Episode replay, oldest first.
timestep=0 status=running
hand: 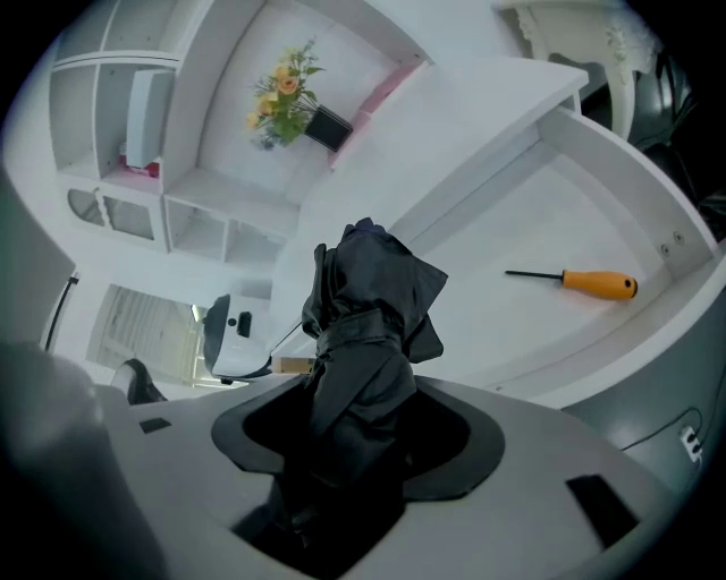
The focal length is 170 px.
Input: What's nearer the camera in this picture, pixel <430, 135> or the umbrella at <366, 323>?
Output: In the comparison between pixel <430, 135> and the umbrella at <366, 323>, the closer to the camera is the umbrella at <366, 323>.
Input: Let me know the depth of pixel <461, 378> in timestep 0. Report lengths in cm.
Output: From the lens, pixel <461, 378> in timestep 0 is about 21.1 centimeters away.
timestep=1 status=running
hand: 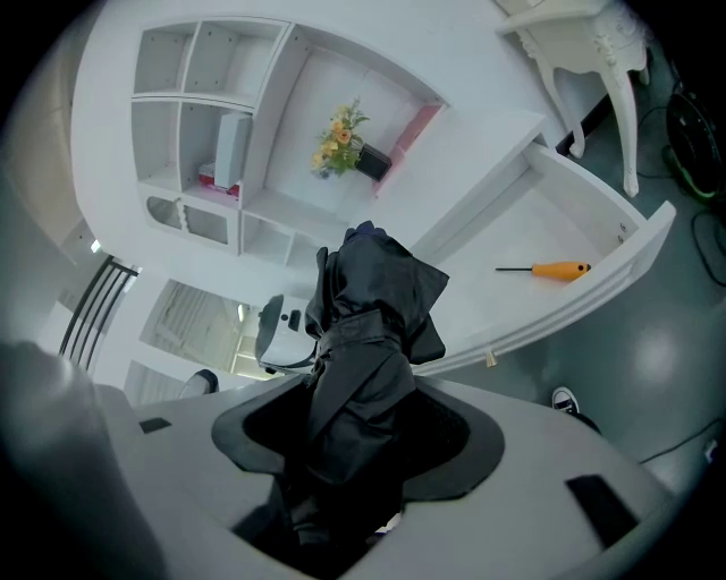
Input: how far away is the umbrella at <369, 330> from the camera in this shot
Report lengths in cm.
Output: The depth at the umbrella at <369, 330> is 9.5 centimeters.
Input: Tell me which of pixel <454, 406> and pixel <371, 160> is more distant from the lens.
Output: Looking at pixel <454, 406> and pixel <371, 160>, the one further back is pixel <371, 160>.
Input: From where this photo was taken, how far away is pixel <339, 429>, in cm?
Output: The picture puts pixel <339, 429> at a depth of 7.1 centimeters.
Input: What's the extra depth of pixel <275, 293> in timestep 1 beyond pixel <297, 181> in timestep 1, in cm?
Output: Relative to the camera, pixel <275, 293> in timestep 1 is deeper than pixel <297, 181> in timestep 1 by 78.6 centimeters.
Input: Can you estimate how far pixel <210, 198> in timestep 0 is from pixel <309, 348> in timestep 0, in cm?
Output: The actual distance between pixel <309, 348> in timestep 0 and pixel <210, 198> in timestep 0 is close to 63.6 centimeters.
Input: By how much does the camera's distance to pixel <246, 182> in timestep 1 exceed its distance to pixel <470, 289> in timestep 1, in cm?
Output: The additional distance from the camera to pixel <246, 182> in timestep 1, beyond pixel <470, 289> in timestep 1, is 20.9 centimeters.
